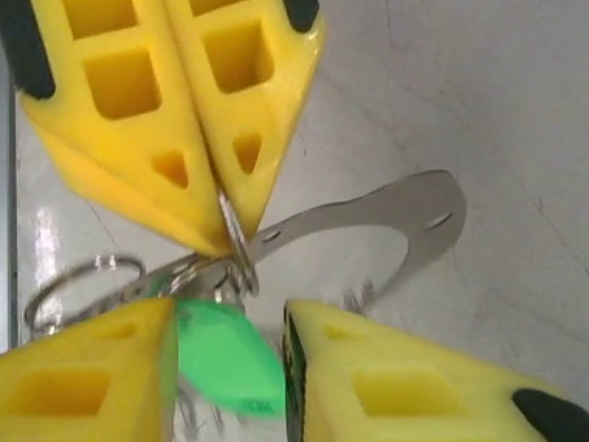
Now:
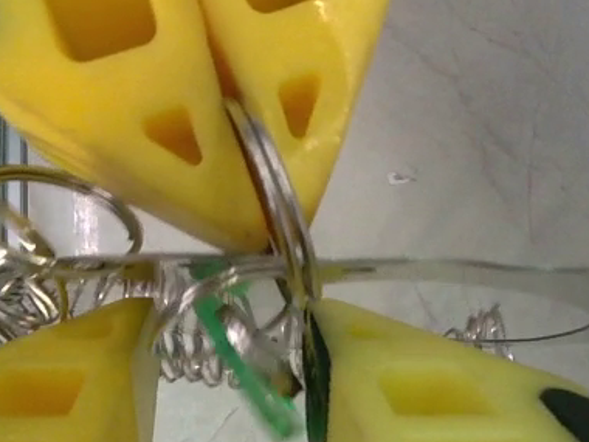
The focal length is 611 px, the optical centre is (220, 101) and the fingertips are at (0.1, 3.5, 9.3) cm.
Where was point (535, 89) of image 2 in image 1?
[457, 140]
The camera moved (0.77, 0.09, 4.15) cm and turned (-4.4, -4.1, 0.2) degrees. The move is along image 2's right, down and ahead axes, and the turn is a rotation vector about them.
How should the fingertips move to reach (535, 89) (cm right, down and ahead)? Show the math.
Match in image 1: (457, 140)
Lens distortion: small
Corrected for the turn = (457, 140) rotated by (4.4, 4.1, -0.2) degrees = (508, 93)
Shift in x = 508 - 535 = -27 px
Pixels from centre = 508 - 220 = 288 px
Depth = (focal length * move right - pixels from centre * move ahead) / shift = (611 * 0.77 - 288 * 4.15) / (-27) = (470.47 - 1195.2) / (-27) = -724.73 / (-27) = 26.8 cm
Right of the camera = (x - centre x) * depth / focal length = (535 - 220) * 26.8 / 611 = 13.8 cm
Down from the camera = (y - centre y) * depth / focal length = (89 - 101) * 26.8 / 611 = -0.5 cm
From the fingertips = (right, down, depth) - fingertips = (13.8, -0.5, 26.8) - (0.1, 3.5, 9.3) = (13.7, -4.0, 17.5) cm
Between the fingers? no
